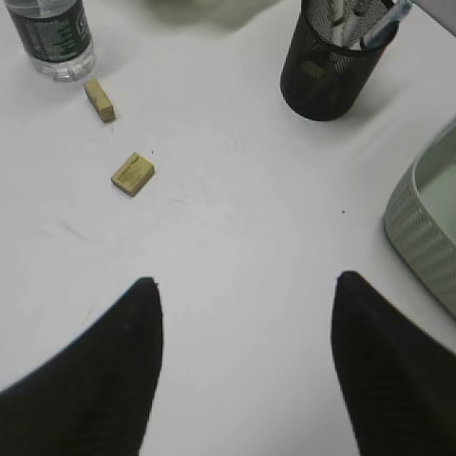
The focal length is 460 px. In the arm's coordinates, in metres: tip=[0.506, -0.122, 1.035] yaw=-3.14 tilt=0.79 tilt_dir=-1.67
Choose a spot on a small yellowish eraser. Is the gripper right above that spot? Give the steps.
Small yellowish eraser: at (135, 173)
Going straight down, the gripper lands at: (210, 360)
Error right in the picture ≈ -0.066 m
Error up in the picture ≈ 0.149 m
Picture right, in the arm's axes = (cos(yaw), sin(yaw)) = (cos(-3.14), sin(-3.14)) = (-1.000, -0.002)
Picture up, in the arm's axes = (-sin(yaw), cos(yaw)) = (0.002, -1.000)
Move = error right · picture right + error up · picture up = -0.066 · (-1.000, -0.002) + 0.149 · (0.002, -1.000) = (0.066, -0.149) m
New position = tip + move = (0.506, -0.122) + (0.066, -0.149) = (0.572, -0.271) m
Distance to move = √(0.066² + (-0.149)²) = 0.163 m
Lined up (within 0.02 m)? 0.163 ≥ 0.02, so no
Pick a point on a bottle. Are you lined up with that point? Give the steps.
Bottle: at (53, 28)
Going straight down, the gripper lands at: (210, 360)
Error right in the picture ≈ -0.130 m
Error up in the picture ≈ 0.245 m
Picture right, in the arm's axes = (cos(yaw), sin(yaw)) = (cos(-3.14), sin(-3.14)) = (-1.000, -0.002)
Picture up, in the arm's axes = (-sin(yaw), cos(yaw)) = (0.002, -1.000)
Move = error right · picture right + error up · picture up = -0.130 · (-1.000, -0.002) + 0.245 · (0.002, -1.000) = (0.130, -0.245) m
New position = tip + move = (0.506, -0.122) + (0.130, -0.245) = (0.636, -0.367) m
Distance to move = √(0.130² + (-0.245)²) = 0.277 m
Lined up (within 0.02 m)? 0.277 ≥ 0.02, so no
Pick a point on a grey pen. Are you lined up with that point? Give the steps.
Grey pen: at (378, 35)
Going straight down, the gripper lands at: (210, 360)
Error right in the picture ≈ 0.126 m
Error up in the picture ≈ 0.243 m
Picture right, in the arm's axes = (cos(yaw), sin(yaw)) = (cos(-3.14), sin(-3.14)) = (-1.000, -0.002)
Picture up, in the arm's axes = (-sin(yaw), cos(yaw)) = (0.002, -1.000)
Move = error right · picture right + error up · picture up = 0.126 · (-1.000, -0.002) + 0.243 · (0.002, -1.000) = (-0.126, -0.243) m
New position = tip + move = (0.506, -0.122) + (-0.126, -0.243) = (0.380, -0.365) m
Distance to move = √((-0.126)² + (-0.243)²) = 0.274 m
Lined up (within 0.02 m)? 0.274 ≥ 0.02, so no
